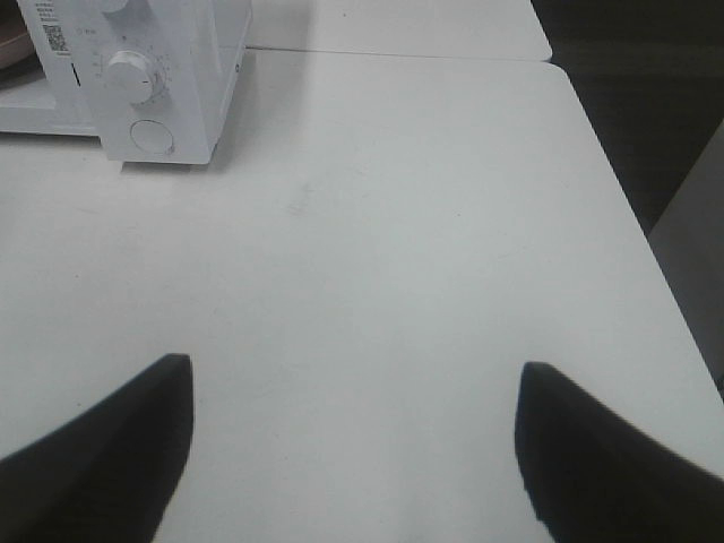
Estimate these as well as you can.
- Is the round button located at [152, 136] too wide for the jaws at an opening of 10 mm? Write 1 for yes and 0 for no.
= 1
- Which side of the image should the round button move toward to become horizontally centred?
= right
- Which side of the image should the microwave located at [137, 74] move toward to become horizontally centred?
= right
